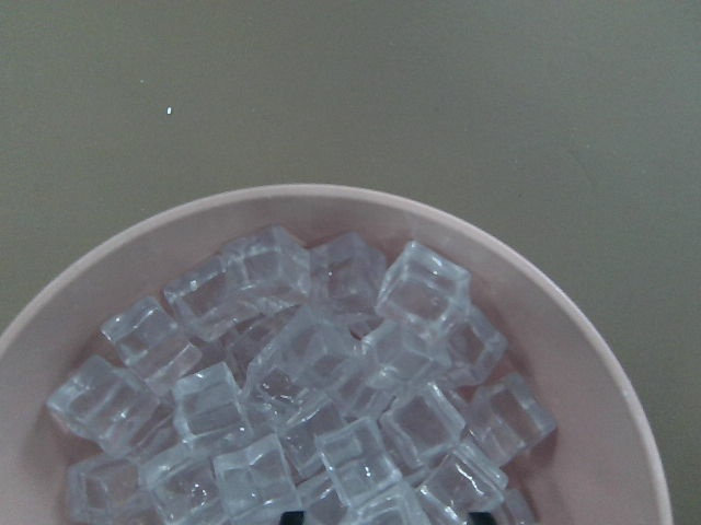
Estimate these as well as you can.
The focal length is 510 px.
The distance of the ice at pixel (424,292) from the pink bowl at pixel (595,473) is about 3 inches.
